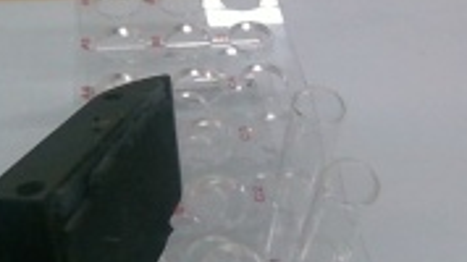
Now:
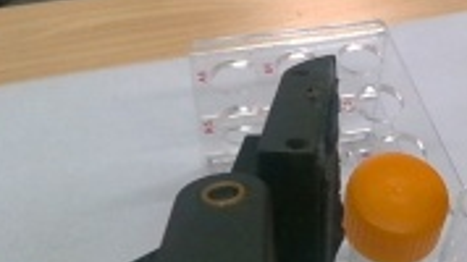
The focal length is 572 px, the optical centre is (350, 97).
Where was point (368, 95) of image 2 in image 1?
[243, 31]
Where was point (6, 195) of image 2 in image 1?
out of view
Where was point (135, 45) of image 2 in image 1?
out of view
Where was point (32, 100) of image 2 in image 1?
out of view
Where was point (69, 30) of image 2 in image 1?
out of view
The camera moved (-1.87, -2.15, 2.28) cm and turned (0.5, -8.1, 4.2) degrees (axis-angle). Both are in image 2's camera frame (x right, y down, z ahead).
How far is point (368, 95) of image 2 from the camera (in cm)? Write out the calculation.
In image 1: (243, 31)
Lens distortion: small
Corrected for the turn = (243, 31) rotated by (-0.5, 8.1, -4.2) degrees = (321, 42)
Shift in y = 42 − 95 = -53 px
Pixels from centre = 42 − 97 = -55 px
Depth = (focal length × move down − pixels from centre × move ahead) / shift = (572 × (-2.15) − (-55) × 2.28) / (-53) = (-1229.8 − (-125.4)) / (-53) = -1104.4 / (-53) = 20.8 cm
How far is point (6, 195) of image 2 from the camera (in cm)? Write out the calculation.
In image 1: out of view, so can't triangulate
Depth by eye ≈ 25.0 cm
